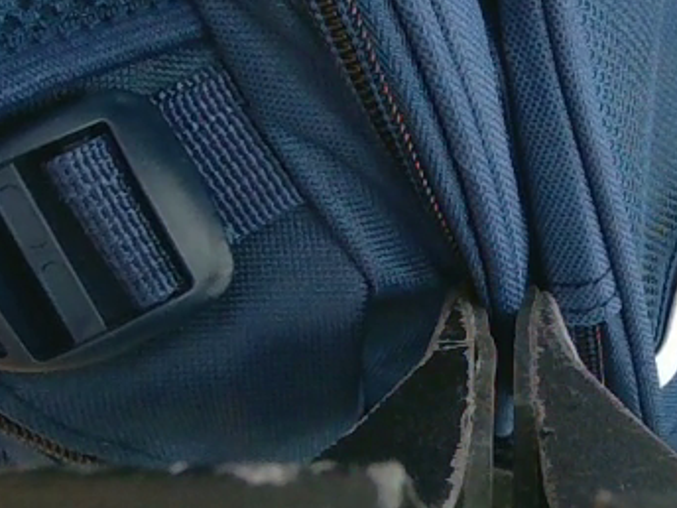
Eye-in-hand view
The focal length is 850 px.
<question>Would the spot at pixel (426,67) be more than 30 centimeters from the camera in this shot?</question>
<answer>Nope</answer>
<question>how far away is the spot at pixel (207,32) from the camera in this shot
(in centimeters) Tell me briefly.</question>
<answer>The spot at pixel (207,32) sits about 12.4 centimeters away.</answer>
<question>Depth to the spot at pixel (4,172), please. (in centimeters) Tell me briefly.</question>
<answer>12.8 centimeters from the camera.</answer>
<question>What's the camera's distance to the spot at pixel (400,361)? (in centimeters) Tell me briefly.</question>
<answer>Approximately 14.4 centimeters.</answer>
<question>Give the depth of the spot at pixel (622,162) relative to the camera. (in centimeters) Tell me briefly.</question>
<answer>Around 13.0 centimeters.</answer>
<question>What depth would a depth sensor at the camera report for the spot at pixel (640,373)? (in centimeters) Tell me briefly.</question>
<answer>Depth: 13.9 centimeters.</answer>
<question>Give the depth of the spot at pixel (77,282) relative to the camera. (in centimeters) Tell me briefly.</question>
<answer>The depth is 13.2 centimeters.</answer>
